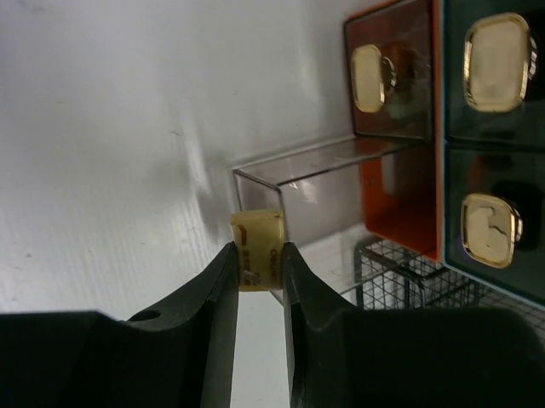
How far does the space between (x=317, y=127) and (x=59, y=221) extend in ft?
0.56

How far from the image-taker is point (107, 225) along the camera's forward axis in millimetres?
190

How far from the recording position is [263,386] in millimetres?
275

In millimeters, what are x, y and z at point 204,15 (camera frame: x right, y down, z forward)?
(-39, -107, 187)

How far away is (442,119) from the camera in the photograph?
0.18 meters

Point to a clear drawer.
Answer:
[324, 178]

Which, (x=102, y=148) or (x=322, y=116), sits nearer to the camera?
(x=102, y=148)

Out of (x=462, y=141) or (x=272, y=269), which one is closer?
(x=272, y=269)

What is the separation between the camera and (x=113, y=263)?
19.6cm

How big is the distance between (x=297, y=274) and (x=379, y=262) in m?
0.18

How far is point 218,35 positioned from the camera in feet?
0.63

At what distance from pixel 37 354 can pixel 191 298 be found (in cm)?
5.6

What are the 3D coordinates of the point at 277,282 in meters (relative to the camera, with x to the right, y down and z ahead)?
(0.001, 0.031, 0.136)

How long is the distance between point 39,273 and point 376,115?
0.22 metres

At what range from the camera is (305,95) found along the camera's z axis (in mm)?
229

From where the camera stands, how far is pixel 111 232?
0.19 metres

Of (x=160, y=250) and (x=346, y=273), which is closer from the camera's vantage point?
(x=160, y=250)

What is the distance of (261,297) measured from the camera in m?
0.25
